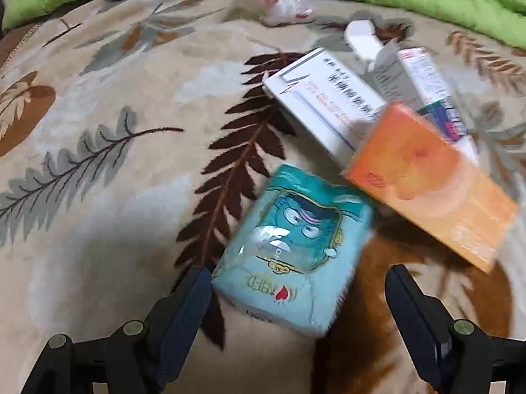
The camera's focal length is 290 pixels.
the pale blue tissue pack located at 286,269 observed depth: 0.115m
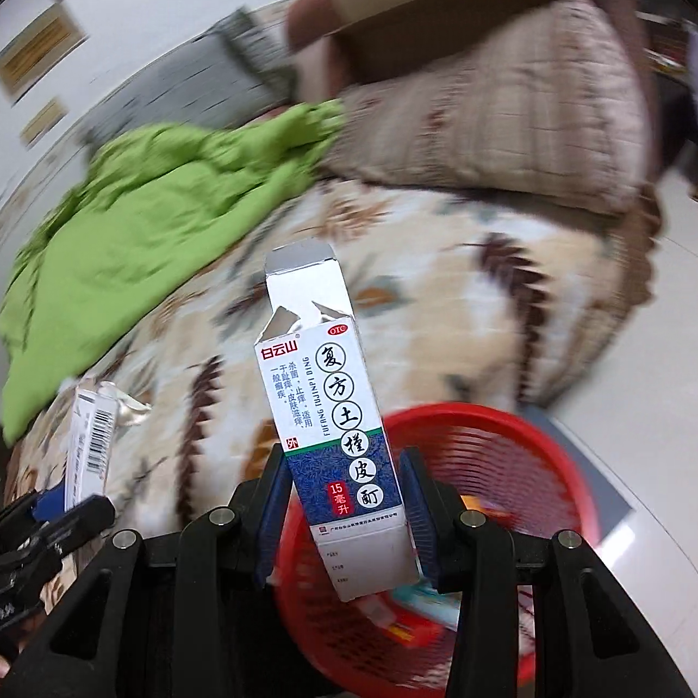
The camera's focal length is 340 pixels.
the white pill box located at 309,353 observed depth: 0.107m
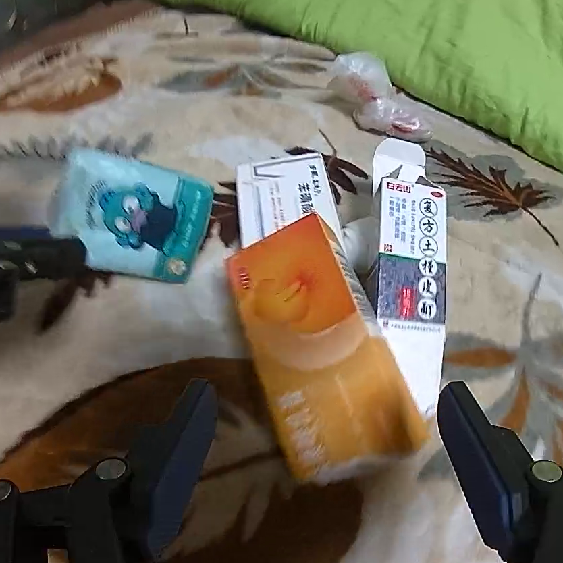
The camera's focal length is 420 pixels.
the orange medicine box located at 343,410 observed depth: 0.146m
